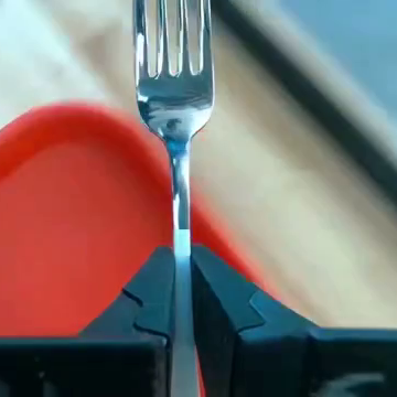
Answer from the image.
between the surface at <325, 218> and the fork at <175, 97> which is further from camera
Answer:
The surface at <325, 218>
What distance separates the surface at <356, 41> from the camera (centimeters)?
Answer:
27.3 centimeters
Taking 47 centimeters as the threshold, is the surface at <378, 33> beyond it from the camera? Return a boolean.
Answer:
False
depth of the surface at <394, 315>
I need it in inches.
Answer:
9.9 inches
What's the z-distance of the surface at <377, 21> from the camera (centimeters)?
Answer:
28.1 centimeters
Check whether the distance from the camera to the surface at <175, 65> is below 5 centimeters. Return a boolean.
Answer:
False
